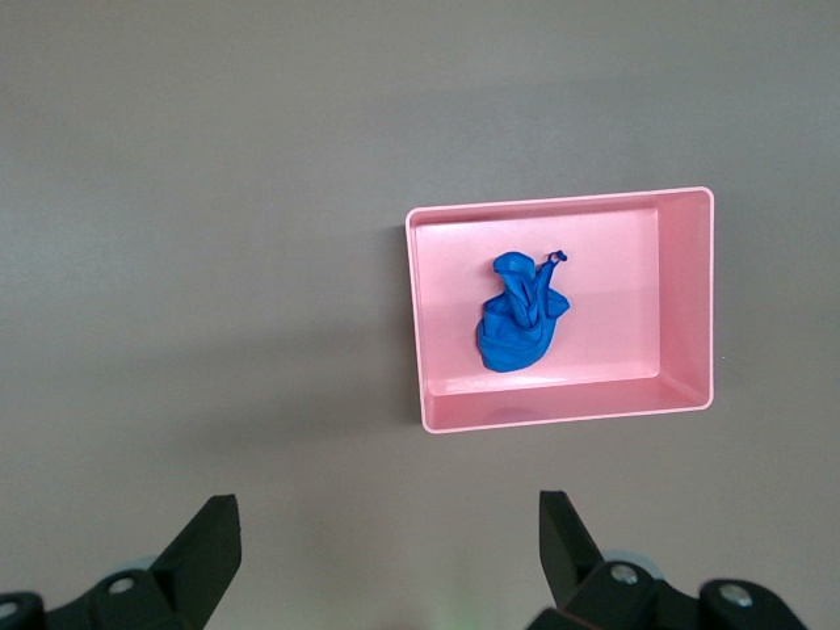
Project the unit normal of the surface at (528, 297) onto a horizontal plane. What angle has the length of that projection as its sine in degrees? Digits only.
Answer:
15
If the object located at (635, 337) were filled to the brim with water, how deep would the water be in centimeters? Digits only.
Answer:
8.7
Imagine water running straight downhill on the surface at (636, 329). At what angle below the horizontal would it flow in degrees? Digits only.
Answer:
0
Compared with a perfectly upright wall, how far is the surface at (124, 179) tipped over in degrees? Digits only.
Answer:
90
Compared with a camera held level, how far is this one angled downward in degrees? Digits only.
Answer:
81
